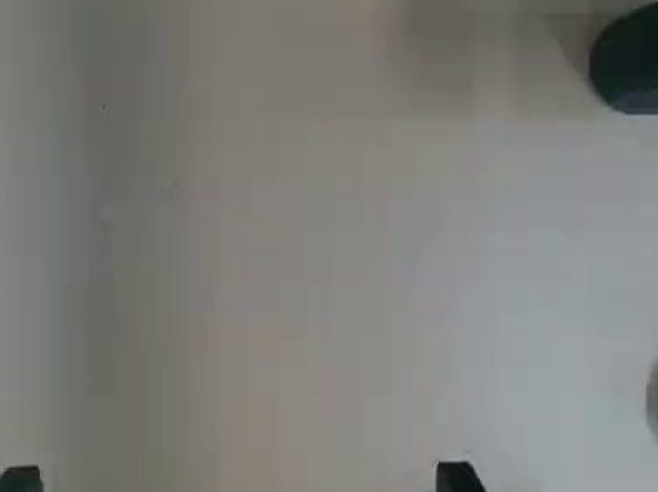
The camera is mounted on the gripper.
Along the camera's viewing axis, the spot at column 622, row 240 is 68.2 cm out.
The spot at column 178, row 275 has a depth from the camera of 64.1 cm.
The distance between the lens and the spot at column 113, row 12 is 60.3 cm.
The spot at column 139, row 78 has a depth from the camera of 61.3 cm.
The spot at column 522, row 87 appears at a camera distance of 65.1 cm.
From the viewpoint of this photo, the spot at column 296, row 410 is 67.0 cm away.
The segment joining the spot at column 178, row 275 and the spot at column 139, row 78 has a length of 19.1 cm.
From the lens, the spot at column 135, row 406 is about 65.3 cm away.
